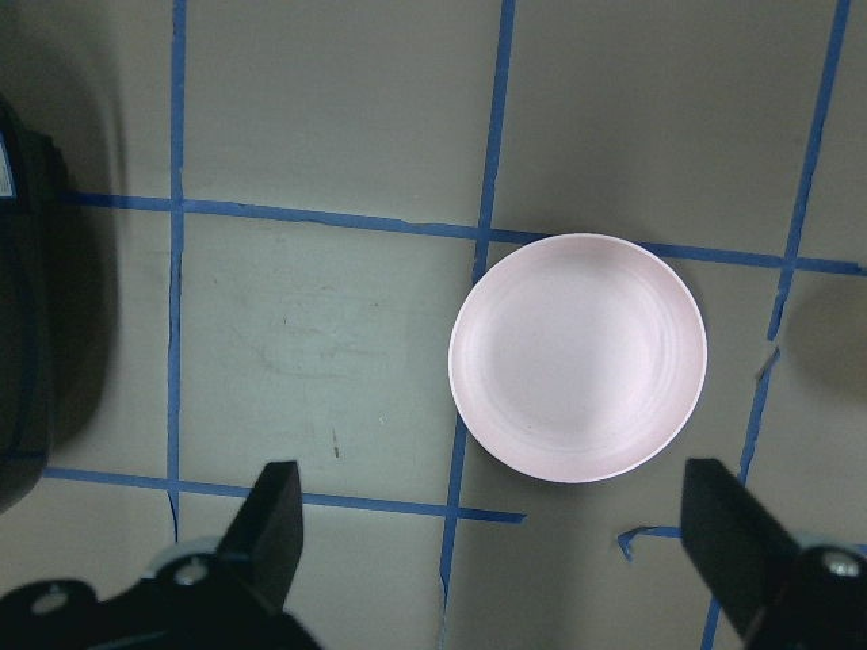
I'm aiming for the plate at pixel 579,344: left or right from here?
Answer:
right
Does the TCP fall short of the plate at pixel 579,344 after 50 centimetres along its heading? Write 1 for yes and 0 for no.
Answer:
0
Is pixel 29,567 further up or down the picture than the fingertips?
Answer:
down
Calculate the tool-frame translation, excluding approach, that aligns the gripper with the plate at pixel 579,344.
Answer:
8.8 centimetres to the right; 5.0 centimetres down
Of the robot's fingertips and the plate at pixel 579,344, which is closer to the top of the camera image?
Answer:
the plate at pixel 579,344
